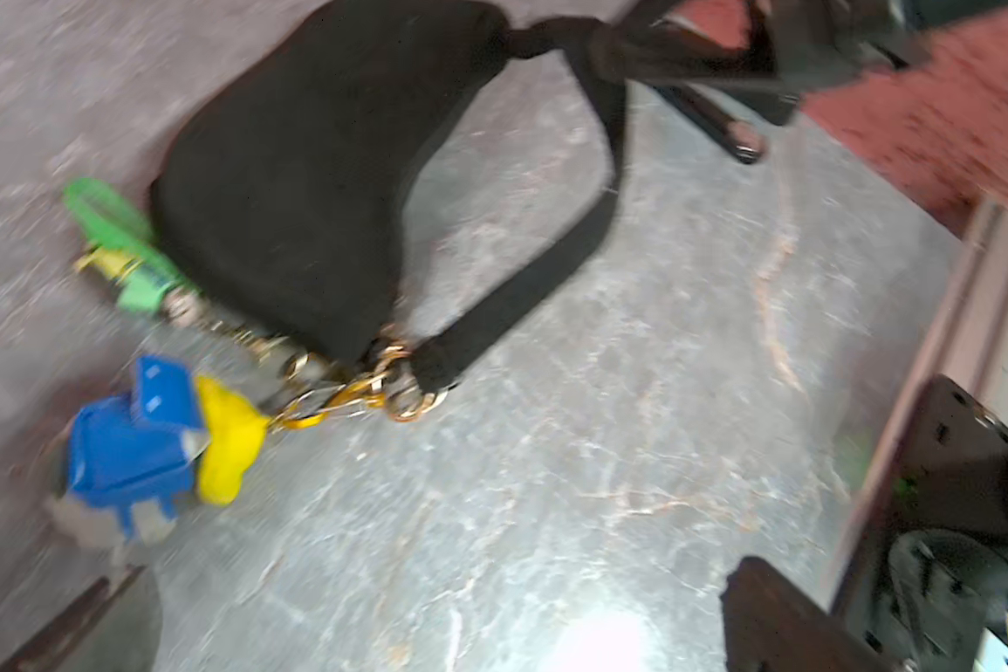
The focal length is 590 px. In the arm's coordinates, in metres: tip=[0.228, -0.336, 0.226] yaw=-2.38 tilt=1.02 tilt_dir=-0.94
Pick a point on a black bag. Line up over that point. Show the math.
Black bag: at (313, 173)
Going straight down, the gripper lands at: (344, 616)
Offset right in the picture ≈ -0.036 m
Offset up in the picture ≈ 0.207 m
Picture right, in the arm's axes = (cos(yaw), sin(yaw)) = (cos(-2.38), sin(-2.38)) = (-0.724, -0.690)
Picture up, in the arm's axes = (-sin(yaw), cos(yaw)) = (0.690, -0.724)
Move = offset right · picture right + offset up · picture up = -0.036 · (-0.724, -0.690) + 0.207 · (0.690, -0.724) = (0.169, -0.125) m
Goal = tip + move = (0.228, -0.336) + (0.169, -0.125) = (0.397, -0.461) m
Length of the move = √(0.169² + (-0.125)²) = 0.210 m
Already lined up (within 0.02 m)? 0.210 ≥ 0.02, so no
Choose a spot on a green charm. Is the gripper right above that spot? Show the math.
Green charm: at (113, 243)
Going straight down, the gripper lands at: (344, 616)
Offset right in the picture ≈ -0.136 m
Offset up in the picture ≈ 0.160 m
Picture right, in the arm's axes = (cos(yaw), sin(yaw)) = (cos(-2.38), sin(-2.38)) = (-0.724, -0.690)
Picture up, in the arm's axes = (-sin(yaw), cos(yaw)) = (0.690, -0.724)
Move = offset right · picture right + offset up · picture up = -0.136 · (-0.724, -0.690) + 0.160 · (0.690, -0.724) = (0.209, -0.022) m
Goal = tip + move = (0.228, -0.336) + (0.209, -0.022) = (0.437, -0.358) m
Length of the move = √(0.209² + (-0.022)²) = 0.210 m
Lined up (within 0.02 m)? 0.210 ≥ 0.02, so no
